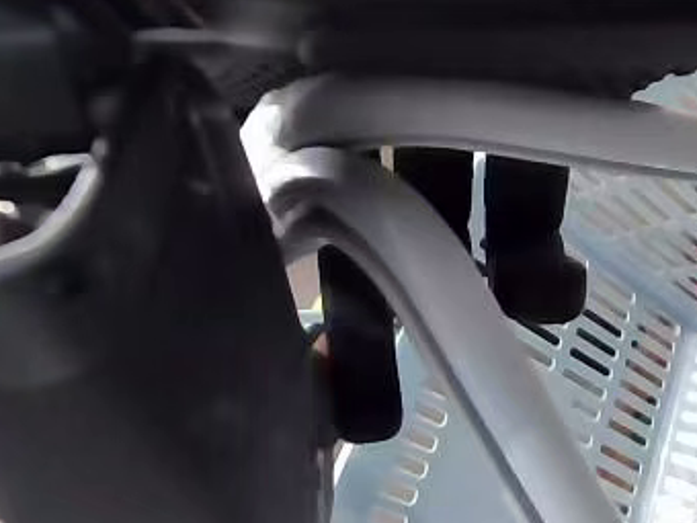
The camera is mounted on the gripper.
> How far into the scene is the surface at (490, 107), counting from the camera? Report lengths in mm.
Close to 70 millimeters.
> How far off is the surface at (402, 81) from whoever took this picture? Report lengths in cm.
Estimated at 6.8 centimeters.
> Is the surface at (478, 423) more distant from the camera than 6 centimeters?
yes
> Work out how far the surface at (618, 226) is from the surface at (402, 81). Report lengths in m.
About 0.296 meters.
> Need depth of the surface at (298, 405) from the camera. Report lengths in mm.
Approximately 81 millimeters.
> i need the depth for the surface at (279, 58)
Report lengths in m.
It's 0.061 meters away.
